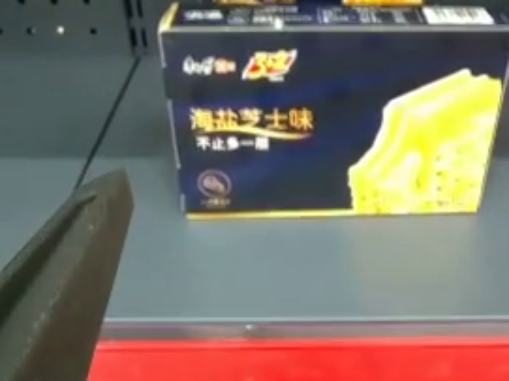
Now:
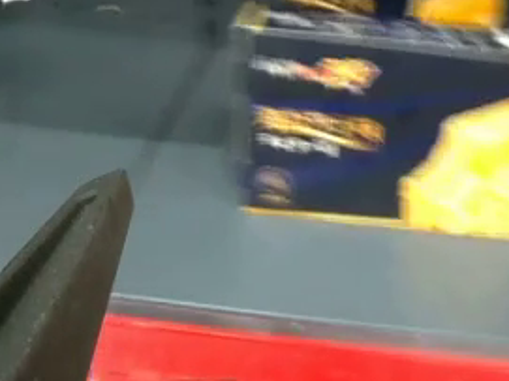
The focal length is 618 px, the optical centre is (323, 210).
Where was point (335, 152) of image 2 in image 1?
[267, 146]
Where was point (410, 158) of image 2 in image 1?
[355, 146]
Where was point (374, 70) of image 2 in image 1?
[302, 59]
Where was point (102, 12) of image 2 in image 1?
[21, 33]
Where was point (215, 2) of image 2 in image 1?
[136, 12]
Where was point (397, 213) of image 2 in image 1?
[349, 203]
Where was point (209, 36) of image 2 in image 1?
[132, 46]
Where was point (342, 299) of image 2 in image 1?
[300, 297]
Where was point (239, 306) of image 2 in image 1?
[194, 319]
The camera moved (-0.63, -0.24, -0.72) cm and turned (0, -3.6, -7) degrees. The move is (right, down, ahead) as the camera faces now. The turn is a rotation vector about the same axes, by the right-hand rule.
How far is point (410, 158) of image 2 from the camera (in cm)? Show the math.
Same point in image 1: (355, 146)
Lens distortion: small
Without the rotation = (355, 146) rotated by (0, 3.6, 7) degrees = (402, 152)
Parallax in x = 402 - 410 = -8 px, too small to triangulate
Depth ≈ 30.3 cm
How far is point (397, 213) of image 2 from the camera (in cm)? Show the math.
Same point in image 1: (349, 203)
Lens distortion: small
Without the rotation = (349, 203) rotated by (0, 3.6, 7) degrees = (389, 209)
Parallax in x = 389 - 397 = -8 px, too small to triangulate
Depth ≈ 32.4 cm
